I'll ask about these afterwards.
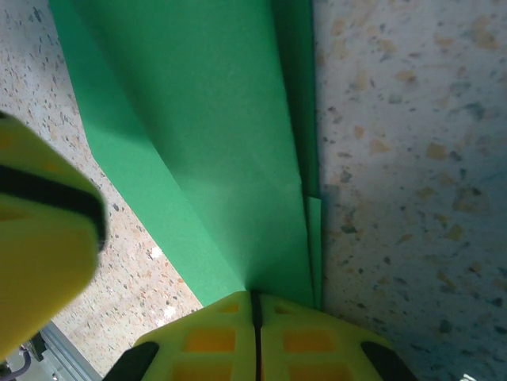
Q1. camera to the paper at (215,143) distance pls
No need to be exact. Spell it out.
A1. Seven centimetres.

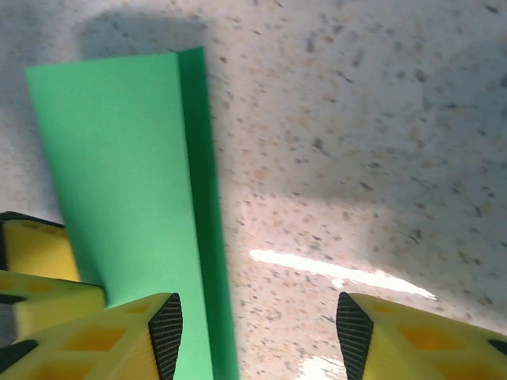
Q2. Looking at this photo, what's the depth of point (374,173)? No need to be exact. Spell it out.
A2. Ten centimetres.

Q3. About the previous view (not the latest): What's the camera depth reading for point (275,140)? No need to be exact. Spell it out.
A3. Six centimetres.

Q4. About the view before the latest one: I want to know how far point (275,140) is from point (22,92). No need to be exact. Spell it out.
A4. Fourteen centimetres.

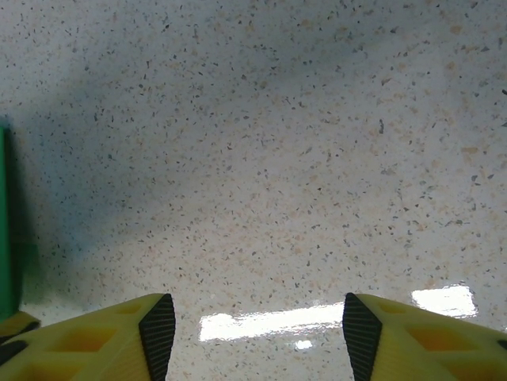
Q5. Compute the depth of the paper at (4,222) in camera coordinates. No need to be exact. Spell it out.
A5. Twenty-seven centimetres.

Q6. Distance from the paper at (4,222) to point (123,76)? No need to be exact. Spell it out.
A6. Seventeen centimetres.

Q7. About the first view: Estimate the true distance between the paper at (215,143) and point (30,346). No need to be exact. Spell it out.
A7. Forty-two centimetres.

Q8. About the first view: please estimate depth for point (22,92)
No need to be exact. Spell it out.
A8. Fourteen centimetres.

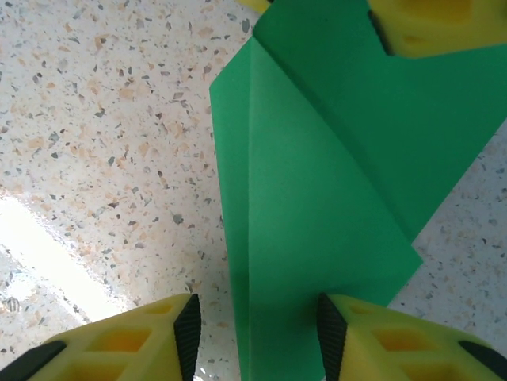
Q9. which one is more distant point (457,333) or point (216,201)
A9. Point (216,201).

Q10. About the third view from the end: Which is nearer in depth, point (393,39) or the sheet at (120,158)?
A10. Point (393,39).

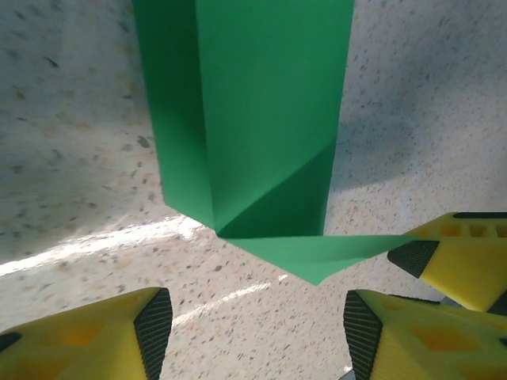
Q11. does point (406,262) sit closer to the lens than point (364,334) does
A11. No.

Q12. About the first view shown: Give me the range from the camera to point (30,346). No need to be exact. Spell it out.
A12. Thirty-six centimetres.

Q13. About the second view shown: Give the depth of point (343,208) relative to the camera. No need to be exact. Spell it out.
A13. Eleven centimetres.

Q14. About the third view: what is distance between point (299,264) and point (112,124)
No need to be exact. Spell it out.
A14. Seventeen centimetres.

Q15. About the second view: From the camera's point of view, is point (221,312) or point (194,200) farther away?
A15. Point (221,312).

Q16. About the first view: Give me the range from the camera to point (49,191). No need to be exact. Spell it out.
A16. Six centimetres.

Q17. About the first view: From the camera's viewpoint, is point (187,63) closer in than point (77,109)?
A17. Yes.

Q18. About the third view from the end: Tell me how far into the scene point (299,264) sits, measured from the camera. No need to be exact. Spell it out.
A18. Twenty centimetres.

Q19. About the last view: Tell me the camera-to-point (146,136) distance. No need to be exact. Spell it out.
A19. Eleven centimetres.

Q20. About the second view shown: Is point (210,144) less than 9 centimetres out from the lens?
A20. No.

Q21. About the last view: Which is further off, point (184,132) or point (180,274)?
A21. Point (180,274).

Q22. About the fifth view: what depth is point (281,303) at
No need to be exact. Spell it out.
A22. Twenty centimetres.

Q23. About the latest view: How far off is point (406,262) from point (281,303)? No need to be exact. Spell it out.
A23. Eight centimetres.

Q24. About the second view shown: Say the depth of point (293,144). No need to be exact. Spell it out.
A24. Eleven centimetres.

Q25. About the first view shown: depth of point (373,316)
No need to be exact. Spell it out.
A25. Seven centimetres.

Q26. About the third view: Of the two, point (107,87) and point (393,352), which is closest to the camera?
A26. Point (393,352).

